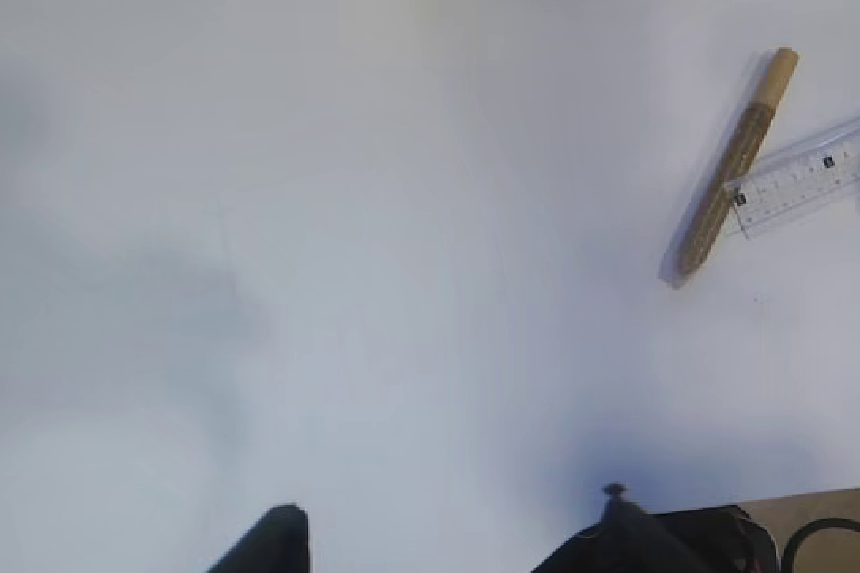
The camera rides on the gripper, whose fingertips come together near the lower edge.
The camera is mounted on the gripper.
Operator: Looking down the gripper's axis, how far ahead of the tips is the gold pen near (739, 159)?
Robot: 0.289 m along the approach axis.
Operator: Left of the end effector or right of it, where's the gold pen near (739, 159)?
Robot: The answer is right.
